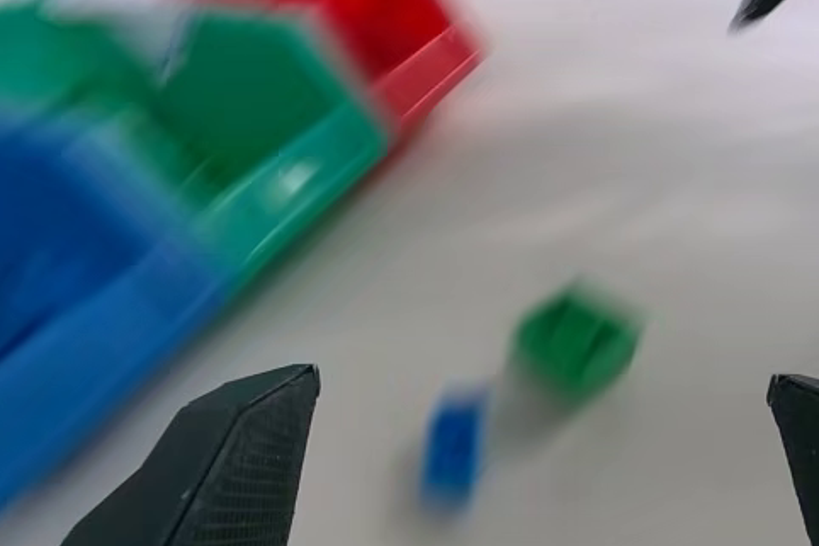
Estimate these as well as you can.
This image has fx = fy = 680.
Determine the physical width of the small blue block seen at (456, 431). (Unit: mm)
15 mm
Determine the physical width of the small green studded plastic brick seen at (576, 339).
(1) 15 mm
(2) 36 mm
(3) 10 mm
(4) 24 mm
2
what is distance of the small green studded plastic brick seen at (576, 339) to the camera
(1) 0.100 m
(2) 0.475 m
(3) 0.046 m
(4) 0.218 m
4
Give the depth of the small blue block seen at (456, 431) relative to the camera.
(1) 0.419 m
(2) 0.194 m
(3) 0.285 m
2
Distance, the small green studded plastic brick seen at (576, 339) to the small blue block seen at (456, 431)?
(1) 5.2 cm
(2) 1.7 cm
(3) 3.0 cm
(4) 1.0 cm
1
